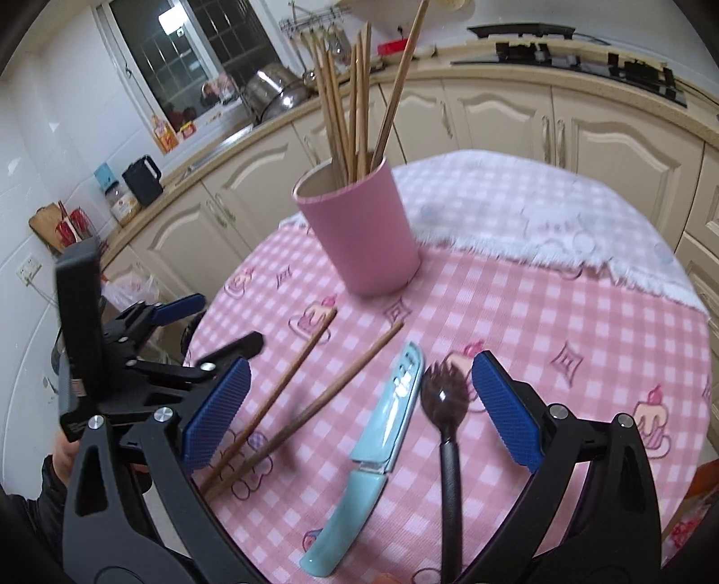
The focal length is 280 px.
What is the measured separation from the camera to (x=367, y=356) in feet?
0.701

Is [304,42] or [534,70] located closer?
[534,70]

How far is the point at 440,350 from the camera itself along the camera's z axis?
19.6 centimetres

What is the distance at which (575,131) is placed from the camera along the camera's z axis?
446 millimetres

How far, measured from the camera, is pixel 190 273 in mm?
1080

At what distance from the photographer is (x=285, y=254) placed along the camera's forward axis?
0.362 meters

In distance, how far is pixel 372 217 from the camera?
201 millimetres

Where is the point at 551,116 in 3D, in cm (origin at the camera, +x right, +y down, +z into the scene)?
(47.3, -39.9, 48.4)

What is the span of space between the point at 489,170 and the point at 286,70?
1.253 m

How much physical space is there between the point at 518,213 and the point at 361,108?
18.9cm

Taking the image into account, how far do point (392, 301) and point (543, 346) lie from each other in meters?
0.135

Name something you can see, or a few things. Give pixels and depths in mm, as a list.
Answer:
- black kettle [143,179]: 943 mm
- round table [562,233]: 214 mm
- light blue sheathed knife [382,431]: 163 mm
- dark spork [446,431]: 152 mm
- pink cup [361,228]: 204 mm

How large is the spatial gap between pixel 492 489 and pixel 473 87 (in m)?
0.908

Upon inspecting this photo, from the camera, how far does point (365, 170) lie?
0.703 feet

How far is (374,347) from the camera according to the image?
217 millimetres

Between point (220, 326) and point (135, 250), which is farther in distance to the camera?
point (135, 250)

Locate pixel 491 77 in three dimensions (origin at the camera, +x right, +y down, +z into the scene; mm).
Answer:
(356, -549, 554)

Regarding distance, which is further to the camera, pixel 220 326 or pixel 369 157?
pixel 220 326
